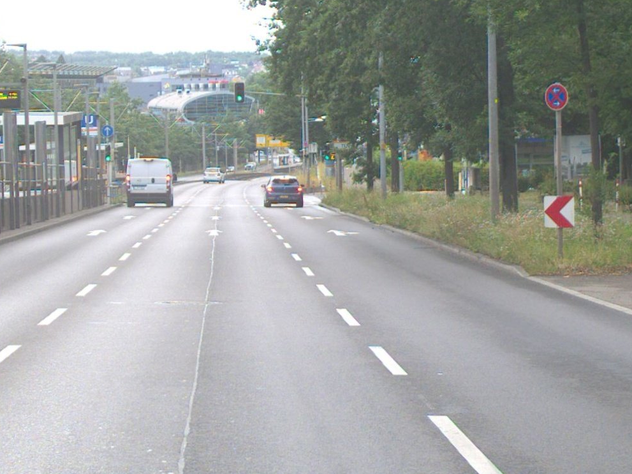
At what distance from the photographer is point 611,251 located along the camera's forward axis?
35.2m

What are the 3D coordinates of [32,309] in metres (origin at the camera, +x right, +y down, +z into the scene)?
(-3.31, 0.84, 25.39)

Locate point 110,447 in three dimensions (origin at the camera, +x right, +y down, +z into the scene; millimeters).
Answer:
(-1191, 1206, 12596)

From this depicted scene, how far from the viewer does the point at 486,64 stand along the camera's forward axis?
4771cm

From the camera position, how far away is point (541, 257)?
35700mm

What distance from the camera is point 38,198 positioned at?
190 feet

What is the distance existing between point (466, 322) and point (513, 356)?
4319 millimetres

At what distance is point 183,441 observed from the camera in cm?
1294

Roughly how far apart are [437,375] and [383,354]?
83.9 inches

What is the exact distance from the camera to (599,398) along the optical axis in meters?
15.8

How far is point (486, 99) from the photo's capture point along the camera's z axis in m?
46.8

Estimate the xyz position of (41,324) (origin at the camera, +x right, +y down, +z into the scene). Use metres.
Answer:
(-2.92, 0.92, 23.12)

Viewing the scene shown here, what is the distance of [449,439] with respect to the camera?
1322 cm

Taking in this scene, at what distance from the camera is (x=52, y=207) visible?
6170 centimetres
